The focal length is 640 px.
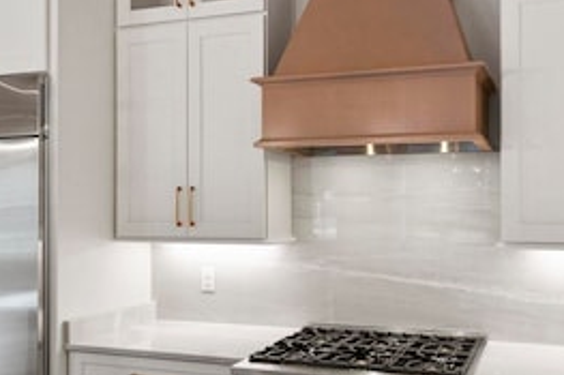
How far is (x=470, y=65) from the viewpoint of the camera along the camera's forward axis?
216 centimetres

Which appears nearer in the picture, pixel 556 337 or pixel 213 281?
pixel 556 337

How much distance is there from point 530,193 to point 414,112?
52 cm

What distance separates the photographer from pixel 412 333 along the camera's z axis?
8.62 feet

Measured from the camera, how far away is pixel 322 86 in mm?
2416

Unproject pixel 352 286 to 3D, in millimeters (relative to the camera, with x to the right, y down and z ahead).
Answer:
(327, 438, 2811)

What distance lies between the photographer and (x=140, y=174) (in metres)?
2.95

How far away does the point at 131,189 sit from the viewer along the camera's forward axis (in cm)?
297

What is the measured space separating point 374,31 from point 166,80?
0.99m

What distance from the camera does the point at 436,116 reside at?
7.27ft

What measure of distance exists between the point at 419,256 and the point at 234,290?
0.90 metres

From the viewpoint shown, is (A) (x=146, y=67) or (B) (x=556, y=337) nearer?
(B) (x=556, y=337)

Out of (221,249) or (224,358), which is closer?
(224,358)

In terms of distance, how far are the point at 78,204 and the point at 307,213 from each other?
0.96m

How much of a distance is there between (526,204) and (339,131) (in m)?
0.74

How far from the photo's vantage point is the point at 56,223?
2694 mm

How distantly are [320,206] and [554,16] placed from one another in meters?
1.27

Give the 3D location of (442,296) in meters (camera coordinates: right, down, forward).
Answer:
(0.69, 0.46, 2.64)

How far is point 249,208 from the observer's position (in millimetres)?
2716

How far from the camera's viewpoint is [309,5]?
8.39 ft

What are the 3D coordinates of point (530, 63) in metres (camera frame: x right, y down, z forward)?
(0.91, -0.45, 2.23)
